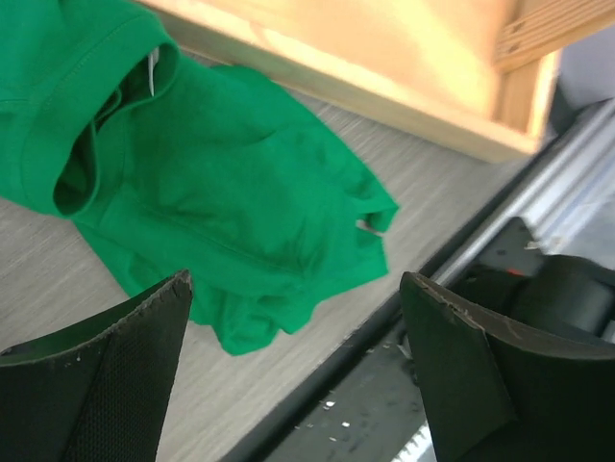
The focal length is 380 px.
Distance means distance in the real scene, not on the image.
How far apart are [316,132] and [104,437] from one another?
26.3 cm

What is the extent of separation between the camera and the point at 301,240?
0.866 feet

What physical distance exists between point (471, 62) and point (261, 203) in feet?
0.971

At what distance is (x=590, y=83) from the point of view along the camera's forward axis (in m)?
0.471

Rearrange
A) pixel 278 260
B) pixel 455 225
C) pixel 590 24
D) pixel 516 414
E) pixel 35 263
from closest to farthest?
1. pixel 516 414
2. pixel 278 260
3. pixel 35 263
4. pixel 590 24
5. pixel 455 225

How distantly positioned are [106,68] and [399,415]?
381 mm

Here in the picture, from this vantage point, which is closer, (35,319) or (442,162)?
(35,319)

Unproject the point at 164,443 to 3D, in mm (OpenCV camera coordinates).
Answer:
(-119, 174, 310)

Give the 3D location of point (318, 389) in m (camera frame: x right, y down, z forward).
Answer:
(0.010, 0.149, 0.358)

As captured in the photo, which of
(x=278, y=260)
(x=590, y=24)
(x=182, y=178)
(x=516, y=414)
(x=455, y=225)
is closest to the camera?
(x=516, y=414)

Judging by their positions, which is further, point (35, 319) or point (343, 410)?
point (343, 410)

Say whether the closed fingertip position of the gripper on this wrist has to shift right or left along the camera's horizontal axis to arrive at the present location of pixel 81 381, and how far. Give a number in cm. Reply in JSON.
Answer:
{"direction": "left", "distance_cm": 4.1}

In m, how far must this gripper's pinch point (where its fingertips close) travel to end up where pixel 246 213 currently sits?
0.098

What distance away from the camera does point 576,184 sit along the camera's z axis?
44.8 cm

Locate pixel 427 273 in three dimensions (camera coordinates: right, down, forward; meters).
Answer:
(0.122, 0.042, 0.386)

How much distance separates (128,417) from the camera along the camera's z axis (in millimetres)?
93

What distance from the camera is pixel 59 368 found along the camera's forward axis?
6.7 centimetres

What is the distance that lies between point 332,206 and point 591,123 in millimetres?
393

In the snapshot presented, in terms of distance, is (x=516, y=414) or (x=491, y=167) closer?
(x=516, y=414)

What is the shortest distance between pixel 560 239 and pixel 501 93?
18.6 centimetres

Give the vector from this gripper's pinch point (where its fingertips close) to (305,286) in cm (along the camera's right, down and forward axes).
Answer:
(0.1, 1.8, 10.8)

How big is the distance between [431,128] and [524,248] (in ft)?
0.601

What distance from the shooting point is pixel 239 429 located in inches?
12.98

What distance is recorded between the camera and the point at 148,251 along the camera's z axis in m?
0.237

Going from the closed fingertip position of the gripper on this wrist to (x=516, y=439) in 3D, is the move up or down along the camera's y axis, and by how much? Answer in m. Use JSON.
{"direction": "down", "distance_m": 0.023}

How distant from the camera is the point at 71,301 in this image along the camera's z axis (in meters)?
0.283

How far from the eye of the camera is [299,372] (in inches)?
13.60
